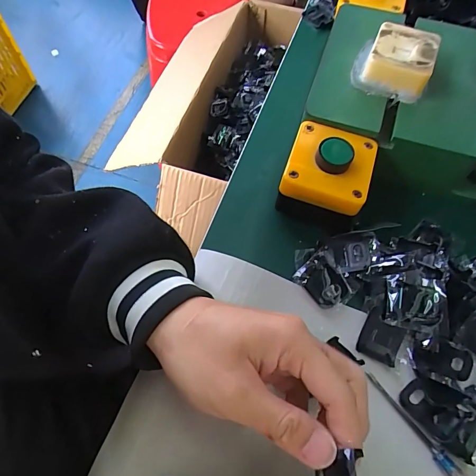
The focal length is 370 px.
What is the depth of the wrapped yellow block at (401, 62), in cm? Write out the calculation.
Opposite edges: (357, 54), (432, 73)
Actual size ≈ 6.8 cm
Size in the image = sqrt((432 - 357)^2 + (73 - 54)^2) = 77 px
Distance = focal length * actual size / size in the image = 370 * 6.8 / 77 = 32.7 cm
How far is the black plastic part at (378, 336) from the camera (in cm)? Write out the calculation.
Opposite edges: (380, 307), (359, 352)
Actual size ≈ 3.8 cm
Size in the image = sqrt((380 - 359)^2 + (352 - 307)^2) = 50 px
Distance = focal length * actual size / size in the image = 370 * 3.8 / 50 = 28.1 cm
